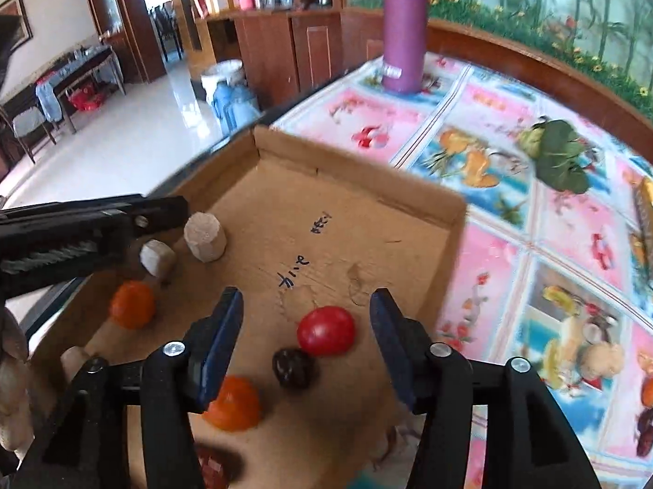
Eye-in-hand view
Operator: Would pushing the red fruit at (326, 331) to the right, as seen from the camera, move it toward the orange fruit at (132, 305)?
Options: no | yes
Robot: no
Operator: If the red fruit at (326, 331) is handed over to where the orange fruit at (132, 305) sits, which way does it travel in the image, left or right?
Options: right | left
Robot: left
